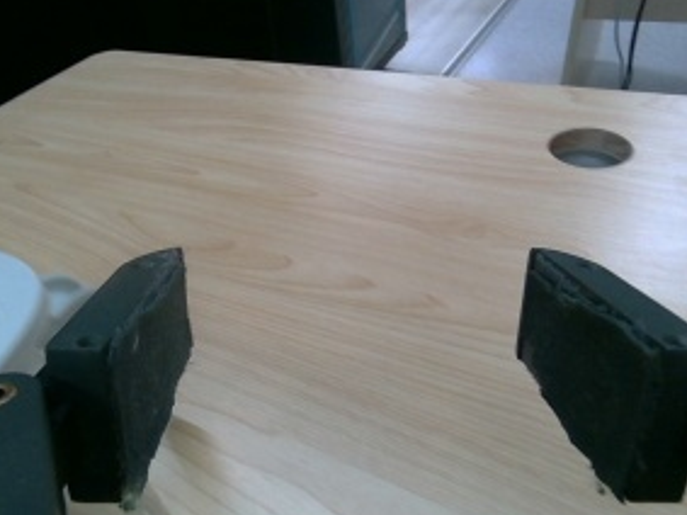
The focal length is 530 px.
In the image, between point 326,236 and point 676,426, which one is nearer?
point 676,426

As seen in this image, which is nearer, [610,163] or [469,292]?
[469,292]

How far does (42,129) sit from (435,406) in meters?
0.44

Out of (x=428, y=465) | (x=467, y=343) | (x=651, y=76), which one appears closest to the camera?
(x=428, y=465)

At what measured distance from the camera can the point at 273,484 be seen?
0.20 meters

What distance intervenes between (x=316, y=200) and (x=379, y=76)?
18.4 centimetres

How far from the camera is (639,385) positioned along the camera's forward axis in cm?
7.1

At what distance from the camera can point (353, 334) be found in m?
0.26

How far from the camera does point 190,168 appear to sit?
1.272 feet

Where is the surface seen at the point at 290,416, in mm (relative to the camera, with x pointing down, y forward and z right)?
(68, 226, -23)

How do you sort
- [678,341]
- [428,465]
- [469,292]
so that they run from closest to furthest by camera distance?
[678,341] → [428,465] → [469,292]

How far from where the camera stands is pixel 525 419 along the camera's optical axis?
0.704 ft

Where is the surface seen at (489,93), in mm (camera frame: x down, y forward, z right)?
(-129, 421, 114)

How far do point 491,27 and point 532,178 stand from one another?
219.8 centimetres

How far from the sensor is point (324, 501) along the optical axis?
0.20m

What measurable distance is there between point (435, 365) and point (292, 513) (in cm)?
8.7

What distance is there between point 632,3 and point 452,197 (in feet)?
4.38

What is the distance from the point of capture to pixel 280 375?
0.793 ft

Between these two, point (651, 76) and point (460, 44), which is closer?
point (651, 76)

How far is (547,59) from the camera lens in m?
1.98

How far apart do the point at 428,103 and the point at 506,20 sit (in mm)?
2182

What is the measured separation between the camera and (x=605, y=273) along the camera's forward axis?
0.09 metres

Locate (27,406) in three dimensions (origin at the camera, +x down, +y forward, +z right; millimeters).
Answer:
(17, 59, -37)
